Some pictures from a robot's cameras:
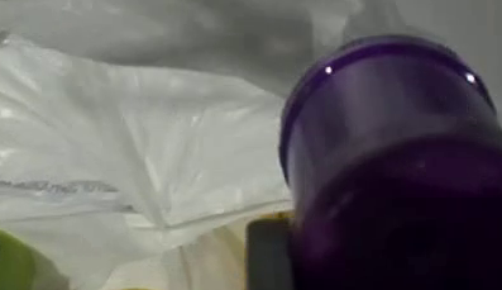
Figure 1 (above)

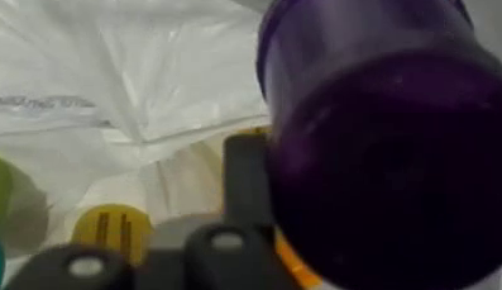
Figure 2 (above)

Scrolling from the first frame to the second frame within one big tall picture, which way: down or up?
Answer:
down
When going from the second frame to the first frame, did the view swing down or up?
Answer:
up
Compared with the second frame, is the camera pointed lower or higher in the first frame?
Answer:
higher
